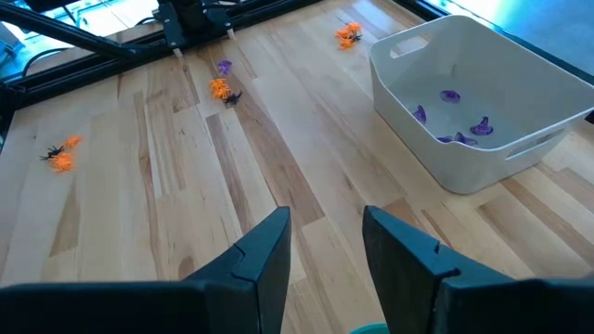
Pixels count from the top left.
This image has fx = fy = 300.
Lining up the fingers on the white bin at pixel x=514, y=88 means moving them 228 mm right and 20 mm up.
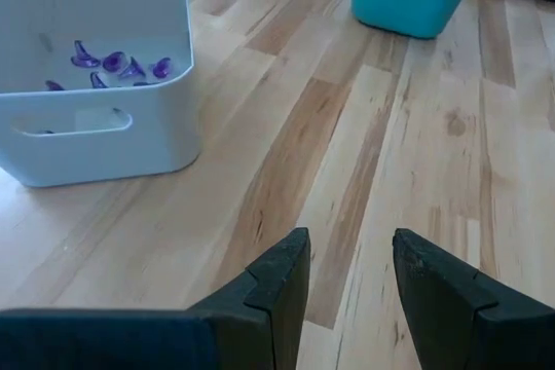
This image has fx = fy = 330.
Lining up the fingers on the tiny purple trinket at pixel x=161, y=70 means moving them 163 mm left and 53 mm up.
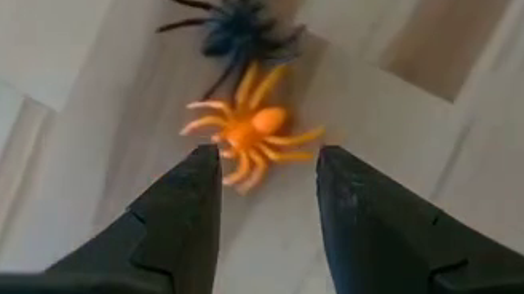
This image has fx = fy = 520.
Lining up the fingers on the spiky black plastic spider at pixel x=240, y=40 means moving them 7 mm left and 21 mm up.
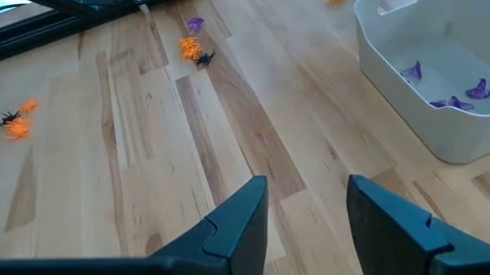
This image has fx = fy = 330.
Lining up the fingers on the white bin at pixel x=475, y=35 means moving them 211 mm right and 28 mm up.
